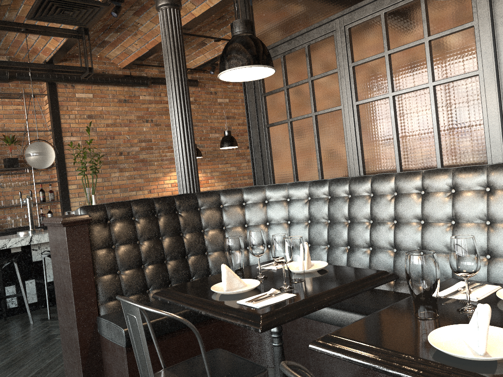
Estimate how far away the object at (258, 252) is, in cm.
221.3
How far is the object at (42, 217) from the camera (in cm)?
702.3
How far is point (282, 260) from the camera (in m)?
1.91
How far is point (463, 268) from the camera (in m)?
1.37
